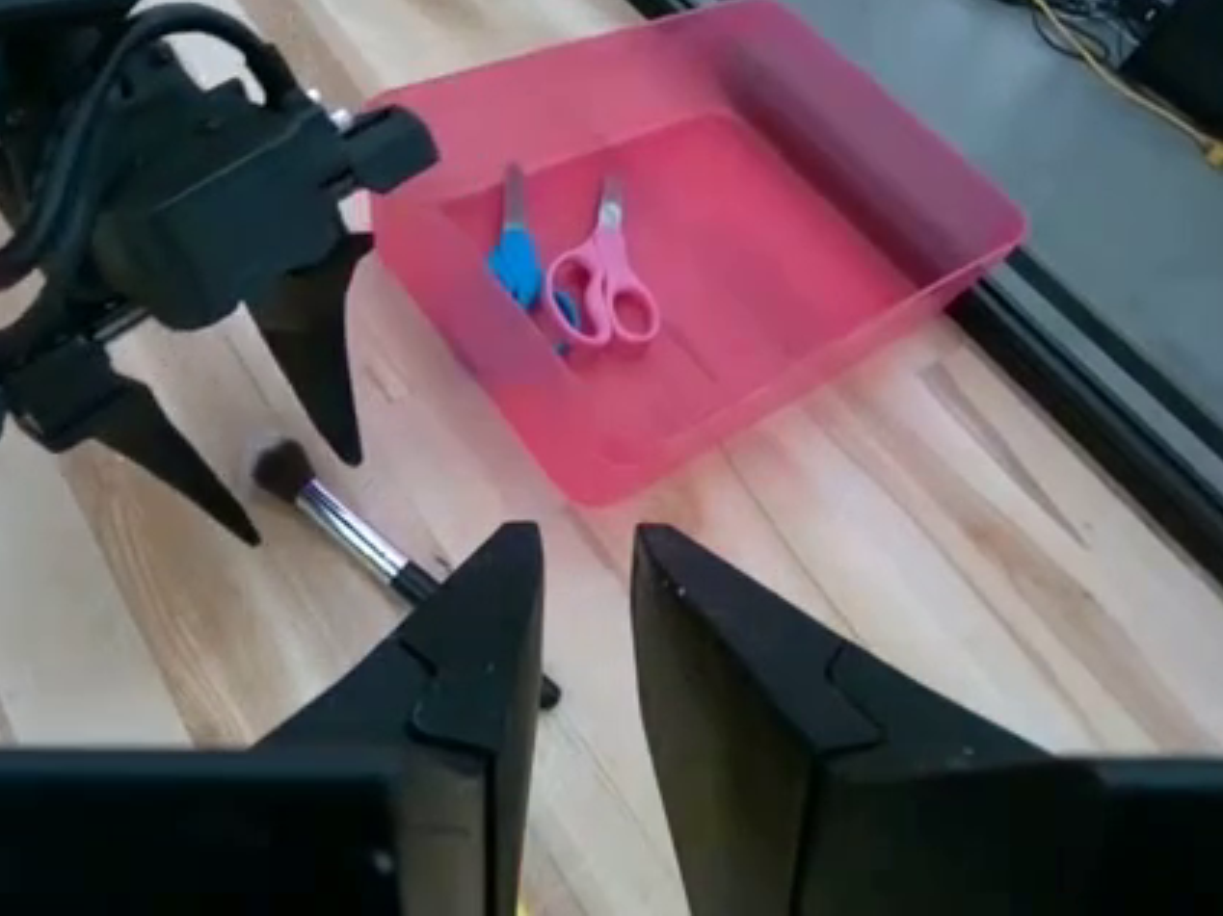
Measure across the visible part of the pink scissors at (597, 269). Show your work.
Actual size ~ 4.2 cm
Edges: (544, 286), (630, 260)
Apparent size = sqrt((630 - 544)**2 + (286 - 260)**2) = 90 px
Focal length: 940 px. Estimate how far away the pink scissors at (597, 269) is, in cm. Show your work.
Depth = focal length * actual size / apparent size = 940 * 4.2 / 90 = 43.9 cm
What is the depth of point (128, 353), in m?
0.368
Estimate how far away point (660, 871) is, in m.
0.303
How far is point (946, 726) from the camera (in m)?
0.061
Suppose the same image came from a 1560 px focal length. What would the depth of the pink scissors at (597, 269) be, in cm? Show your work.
Depth = focal length * actual size / apparent size = 1560 * 4.2 / 90 = 72.8 cm
